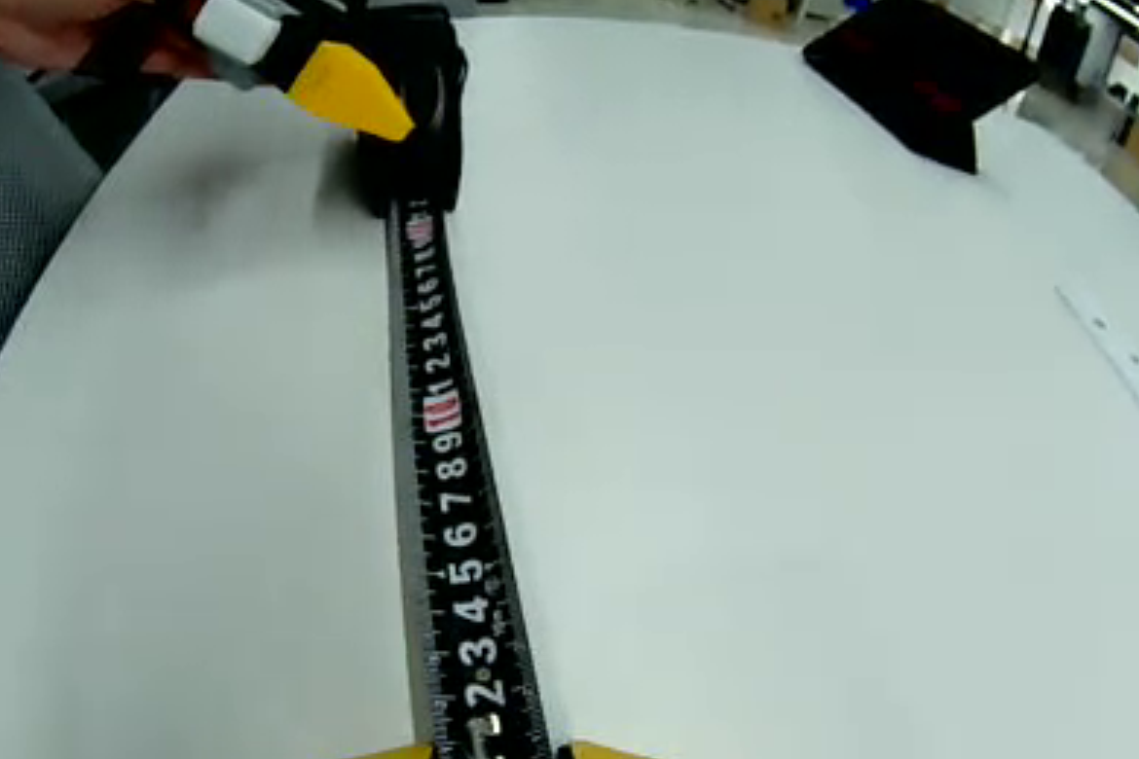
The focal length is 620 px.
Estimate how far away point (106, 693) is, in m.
0.133
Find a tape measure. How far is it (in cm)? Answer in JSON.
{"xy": [457, 570], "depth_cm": 14.5}
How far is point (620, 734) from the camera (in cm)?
13.5
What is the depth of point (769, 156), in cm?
31.7
